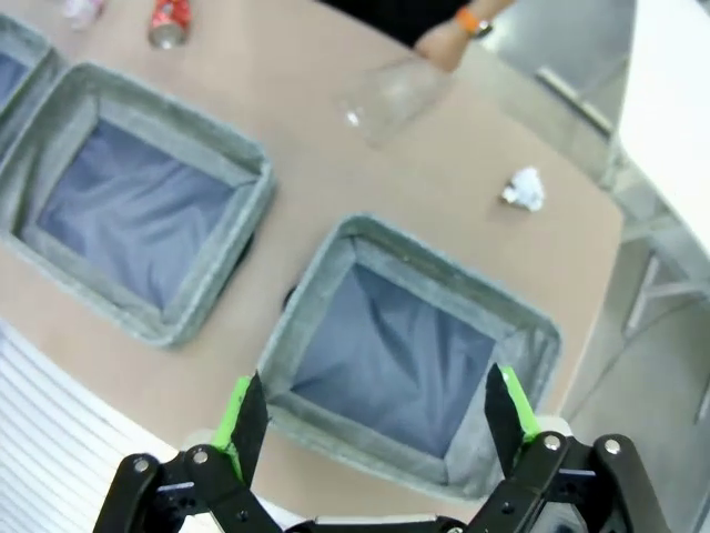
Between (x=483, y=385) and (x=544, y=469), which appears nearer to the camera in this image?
(x=544, y=469)

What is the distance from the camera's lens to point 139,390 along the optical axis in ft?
1.296

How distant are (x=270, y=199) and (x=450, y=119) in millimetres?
269

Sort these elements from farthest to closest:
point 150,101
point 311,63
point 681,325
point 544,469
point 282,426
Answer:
1. point 681,325
2. point 311,63
3. point 150,101
4. point 282,426
5. point 544,469

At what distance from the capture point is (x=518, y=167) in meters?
0.528

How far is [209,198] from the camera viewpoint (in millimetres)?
433

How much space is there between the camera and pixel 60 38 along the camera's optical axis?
42.0 cm

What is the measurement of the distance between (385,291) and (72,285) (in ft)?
1.100

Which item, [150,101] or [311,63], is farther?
[311,63]

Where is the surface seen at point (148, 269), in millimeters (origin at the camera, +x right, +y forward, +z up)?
(-226, 411, 9)

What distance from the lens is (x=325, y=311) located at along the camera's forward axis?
440mm

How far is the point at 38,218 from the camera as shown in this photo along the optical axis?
1.259 ft

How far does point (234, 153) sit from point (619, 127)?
27.00 inches

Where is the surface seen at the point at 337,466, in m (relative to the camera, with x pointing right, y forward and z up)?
(-0.017, 0.427, -0.214)

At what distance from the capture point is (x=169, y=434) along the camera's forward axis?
395 mm

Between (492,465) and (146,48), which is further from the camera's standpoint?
(146,48)

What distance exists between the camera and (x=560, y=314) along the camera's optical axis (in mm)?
511

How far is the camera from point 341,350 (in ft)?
1.439

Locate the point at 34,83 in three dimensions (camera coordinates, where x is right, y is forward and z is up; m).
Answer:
(-0.400, 0.352, 0.244)

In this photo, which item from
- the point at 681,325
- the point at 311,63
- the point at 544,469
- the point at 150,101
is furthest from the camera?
the point at 681,325

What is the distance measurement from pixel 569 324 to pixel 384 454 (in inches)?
12.26

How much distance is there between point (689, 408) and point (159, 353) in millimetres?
2604

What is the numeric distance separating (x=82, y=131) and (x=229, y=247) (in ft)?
0.894
